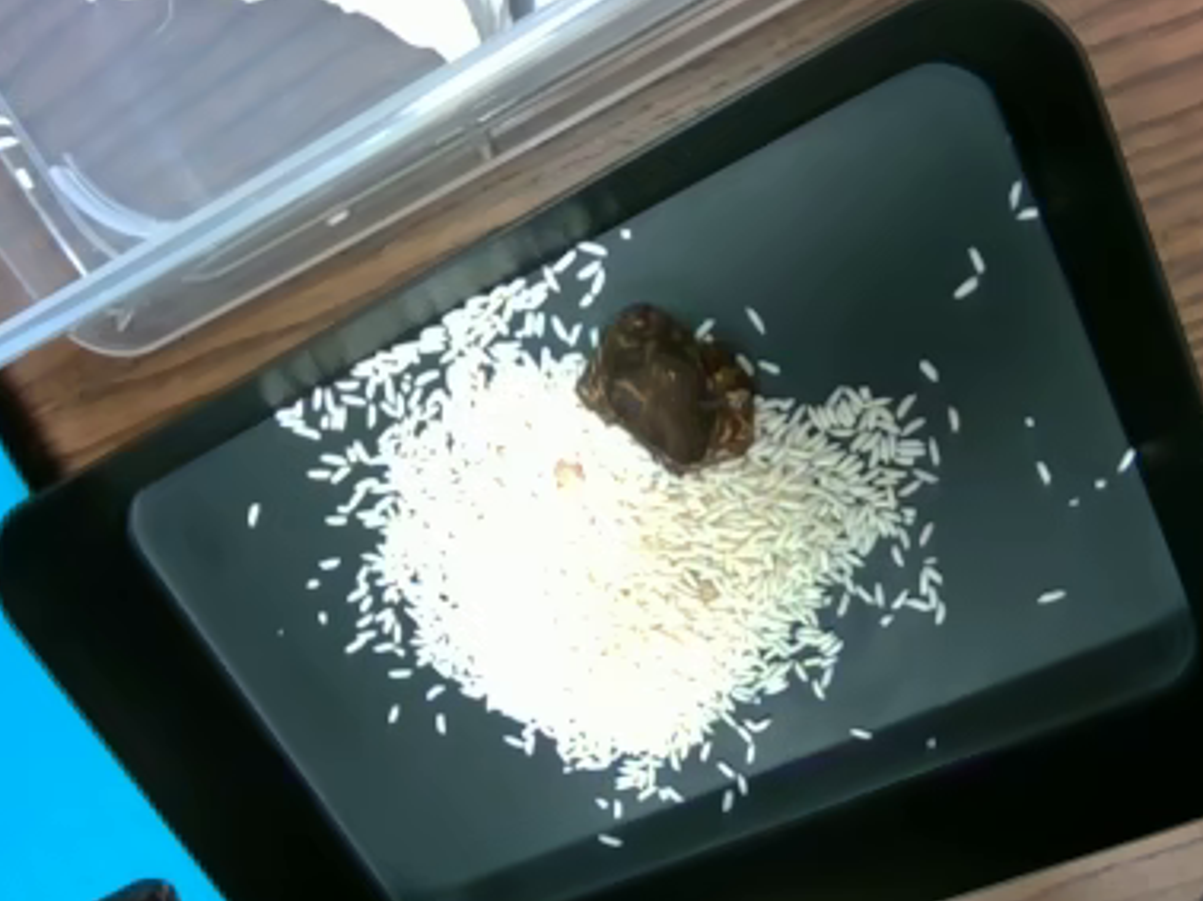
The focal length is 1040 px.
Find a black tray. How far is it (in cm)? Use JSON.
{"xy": [1083, 721], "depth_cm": 27.6}
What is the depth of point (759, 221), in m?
0.24
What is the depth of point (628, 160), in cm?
22.3
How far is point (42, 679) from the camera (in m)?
0.31
